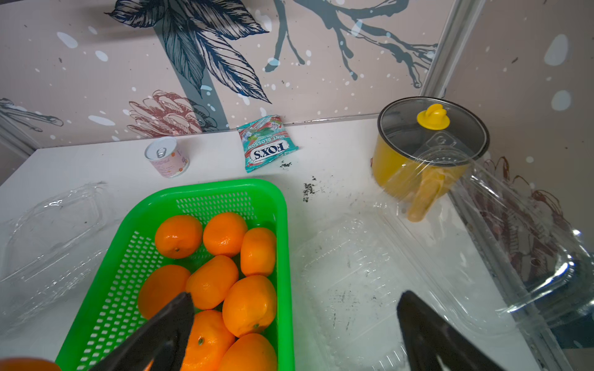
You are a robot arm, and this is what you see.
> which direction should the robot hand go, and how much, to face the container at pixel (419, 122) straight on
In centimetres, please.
right: 20.9 centimeters, then up: 1.6 centimeters
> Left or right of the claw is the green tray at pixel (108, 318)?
left
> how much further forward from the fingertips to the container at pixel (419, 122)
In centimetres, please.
about 29.9 centimeters
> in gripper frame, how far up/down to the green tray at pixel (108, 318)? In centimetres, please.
down: 18.9 centimeters
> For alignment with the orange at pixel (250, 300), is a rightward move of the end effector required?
no
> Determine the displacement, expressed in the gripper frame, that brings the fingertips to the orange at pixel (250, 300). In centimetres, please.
left: 6.0 centimeters, then down: 16.2 centimeters, then forward: 11.6 centimeters
